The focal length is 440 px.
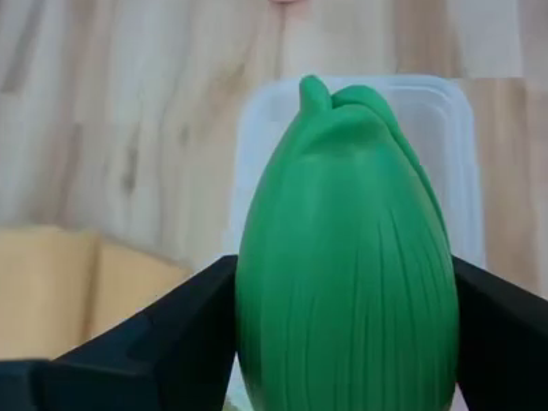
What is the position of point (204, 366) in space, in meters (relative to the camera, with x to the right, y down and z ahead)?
(-0.012, 0.028, 0.077)

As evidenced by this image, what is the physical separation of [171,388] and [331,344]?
0.026 meters

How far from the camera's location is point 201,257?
0.918 feet

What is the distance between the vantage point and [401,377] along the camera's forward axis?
7.3cm

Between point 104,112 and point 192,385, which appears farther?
point 104,112

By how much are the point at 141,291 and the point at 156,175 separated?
0.255 ft

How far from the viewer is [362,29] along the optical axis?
0.959 ft

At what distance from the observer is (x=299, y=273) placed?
72mm

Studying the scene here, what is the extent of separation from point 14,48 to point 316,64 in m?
0.235

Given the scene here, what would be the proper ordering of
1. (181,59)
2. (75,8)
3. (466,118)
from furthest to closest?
1. (75,8)
2. (181,59)
3. (466,118)

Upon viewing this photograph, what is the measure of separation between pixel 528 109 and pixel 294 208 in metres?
0.247

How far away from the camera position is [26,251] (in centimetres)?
25.8

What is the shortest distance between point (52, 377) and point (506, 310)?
0.219ft

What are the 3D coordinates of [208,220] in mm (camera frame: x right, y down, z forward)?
(-41, 9, 284)

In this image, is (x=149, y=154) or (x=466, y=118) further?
(x=149, y=154)

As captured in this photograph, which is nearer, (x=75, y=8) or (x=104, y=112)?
(x=104, y=112)

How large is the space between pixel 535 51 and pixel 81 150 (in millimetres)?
307

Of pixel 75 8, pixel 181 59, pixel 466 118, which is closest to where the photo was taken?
pixel 466 118

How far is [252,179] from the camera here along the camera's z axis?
0.232 meters

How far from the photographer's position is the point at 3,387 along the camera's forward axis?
3.6 centimetres

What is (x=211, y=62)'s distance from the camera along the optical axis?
30.9 centimetres

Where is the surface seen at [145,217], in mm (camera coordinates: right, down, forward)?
(-84, 8, 293)

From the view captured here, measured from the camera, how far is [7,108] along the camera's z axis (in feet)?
1.093
